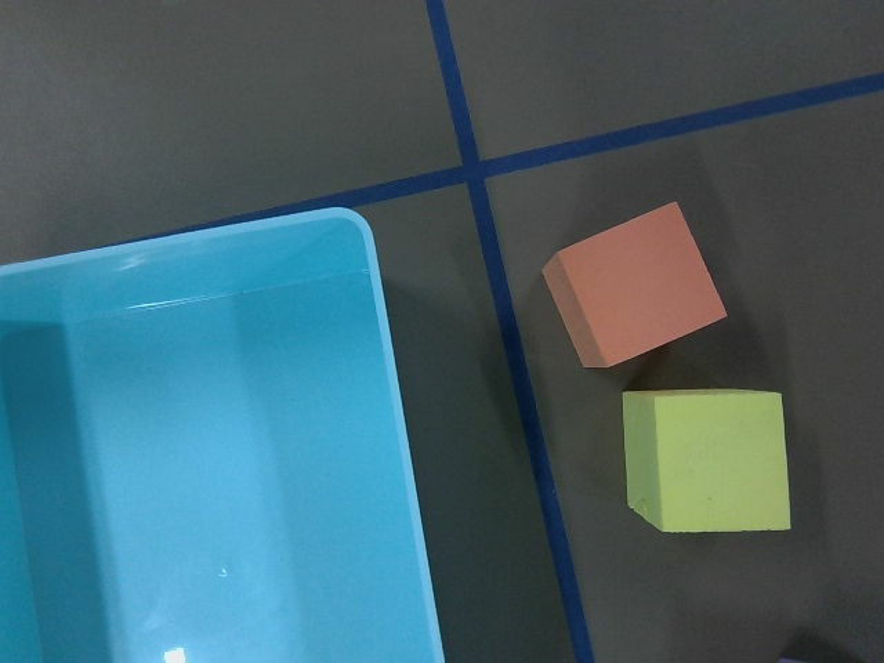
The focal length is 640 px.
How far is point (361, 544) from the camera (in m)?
0.354
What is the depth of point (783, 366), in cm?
35.7
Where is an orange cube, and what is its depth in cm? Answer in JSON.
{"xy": [631, 282], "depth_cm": 30.5}
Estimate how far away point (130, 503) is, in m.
0.354
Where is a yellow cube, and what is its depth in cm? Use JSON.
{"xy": [706, 459], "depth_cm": 30.0}
